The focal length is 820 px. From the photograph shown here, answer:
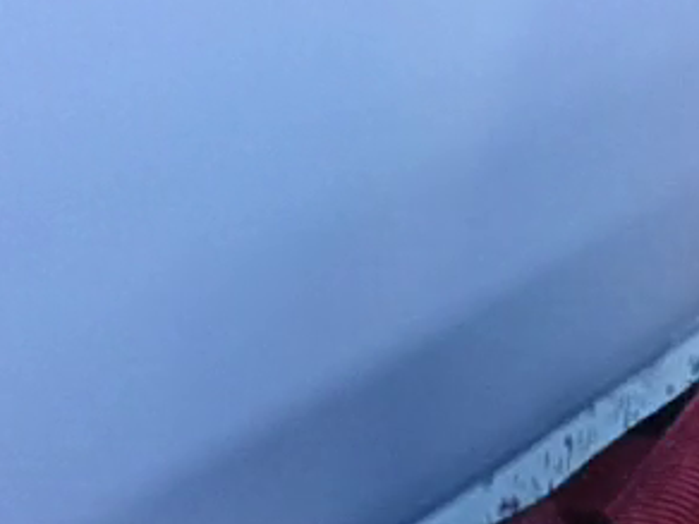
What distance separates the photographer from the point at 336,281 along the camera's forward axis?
0.515m

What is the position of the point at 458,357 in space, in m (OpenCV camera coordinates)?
(0.078, 0.069, 0.584)

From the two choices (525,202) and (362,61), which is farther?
(525,202)

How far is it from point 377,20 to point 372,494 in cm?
33.3

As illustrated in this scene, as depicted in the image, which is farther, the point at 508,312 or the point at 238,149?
the point at 508,312

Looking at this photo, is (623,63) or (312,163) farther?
(623,63)

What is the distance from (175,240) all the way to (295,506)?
0.704ft

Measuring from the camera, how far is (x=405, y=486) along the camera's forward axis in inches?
23.57

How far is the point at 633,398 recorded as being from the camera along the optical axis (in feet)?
2.142

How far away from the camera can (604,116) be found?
581 millimetres

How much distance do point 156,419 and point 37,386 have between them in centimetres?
7.8

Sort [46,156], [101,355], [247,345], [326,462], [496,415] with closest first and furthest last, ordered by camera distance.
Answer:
[46,156] → [101,355] → [247,345] → [326,462] → [496,415]

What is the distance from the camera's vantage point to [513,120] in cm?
54.1

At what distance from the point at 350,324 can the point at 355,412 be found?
67mm

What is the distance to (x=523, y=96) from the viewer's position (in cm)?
53.9

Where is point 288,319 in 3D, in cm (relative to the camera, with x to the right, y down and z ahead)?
(-3.8, 3.5, 50.5)

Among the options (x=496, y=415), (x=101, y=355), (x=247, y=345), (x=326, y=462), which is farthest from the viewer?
(x=496, y=415)

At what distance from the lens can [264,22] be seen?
1.441 ft

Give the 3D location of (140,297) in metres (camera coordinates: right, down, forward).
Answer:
(-0.119, 0.020, 0.454)

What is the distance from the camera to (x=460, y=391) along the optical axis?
1.957ft

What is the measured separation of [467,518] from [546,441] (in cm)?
9.7

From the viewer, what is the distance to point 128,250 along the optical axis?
443mm

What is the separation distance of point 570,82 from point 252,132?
0.239m
